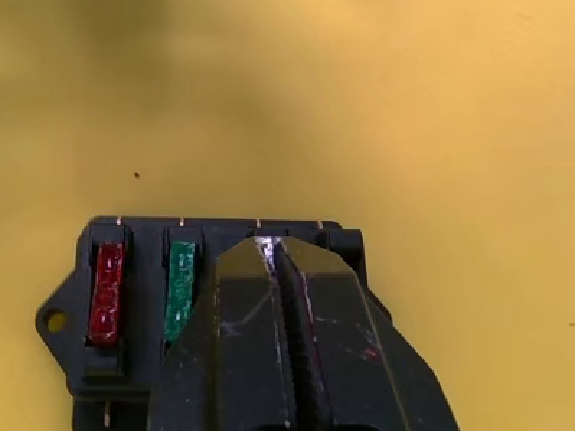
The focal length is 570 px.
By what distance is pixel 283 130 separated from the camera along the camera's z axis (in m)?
0.17

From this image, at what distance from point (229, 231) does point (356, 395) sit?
0.08 m

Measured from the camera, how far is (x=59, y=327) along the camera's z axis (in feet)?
0.45

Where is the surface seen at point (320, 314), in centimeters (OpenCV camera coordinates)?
(0.4, 1.2, 7.1)

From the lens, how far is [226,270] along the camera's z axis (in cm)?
7.8

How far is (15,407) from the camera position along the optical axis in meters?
0.13

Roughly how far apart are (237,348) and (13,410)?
0.312 feet

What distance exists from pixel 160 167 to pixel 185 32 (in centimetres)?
5.1

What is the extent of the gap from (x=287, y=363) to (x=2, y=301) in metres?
0.11

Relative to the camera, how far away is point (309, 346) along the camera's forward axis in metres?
0.07

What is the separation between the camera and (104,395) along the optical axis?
124mm

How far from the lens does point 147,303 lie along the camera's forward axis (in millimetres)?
132

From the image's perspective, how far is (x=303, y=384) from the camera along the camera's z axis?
66mm

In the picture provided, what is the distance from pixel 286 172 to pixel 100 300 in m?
0.07

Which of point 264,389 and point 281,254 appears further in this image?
point 281,254

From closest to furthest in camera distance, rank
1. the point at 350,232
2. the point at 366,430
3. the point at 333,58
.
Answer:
the point at 366,430
the point at 350,232
the point at 333,58

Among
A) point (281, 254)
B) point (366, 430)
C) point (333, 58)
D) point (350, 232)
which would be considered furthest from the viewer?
point (333, 58)

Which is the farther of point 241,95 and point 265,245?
point 241,95

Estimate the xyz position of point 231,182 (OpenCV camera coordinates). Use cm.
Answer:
(-1.7, -1.0, 16.4)

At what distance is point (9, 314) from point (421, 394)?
114mm

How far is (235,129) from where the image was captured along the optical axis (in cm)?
17.1

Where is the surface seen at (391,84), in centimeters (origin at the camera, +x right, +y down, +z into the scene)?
(3.3, -4.3, 18.7)
